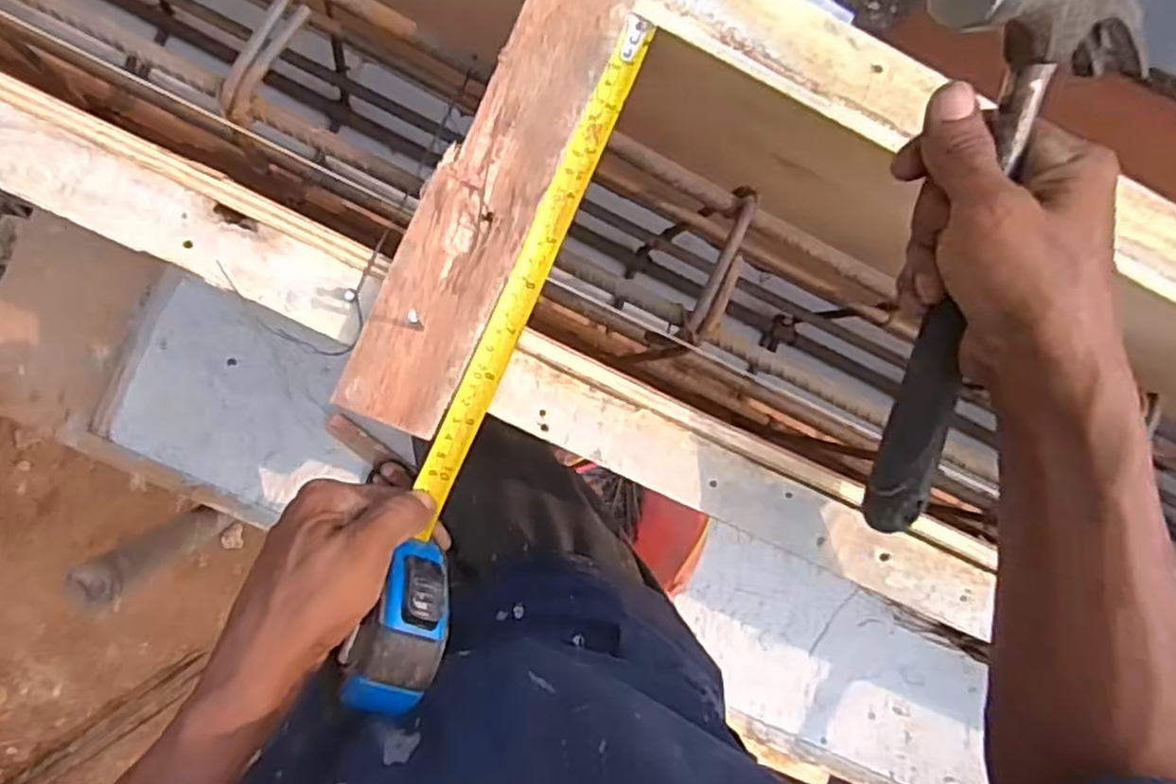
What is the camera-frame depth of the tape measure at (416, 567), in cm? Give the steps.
Edges: (653, 32), (363, 713)
Physical size across the view ≈ 37.2 cm
Apparent size = √((653 - 363)² + (713 - 32)²) = 740 px
Focal length ≈ 740 px
Depth = focal length · physical size / apparent size = 740 · 37.2 / 740 = 37.2 cm
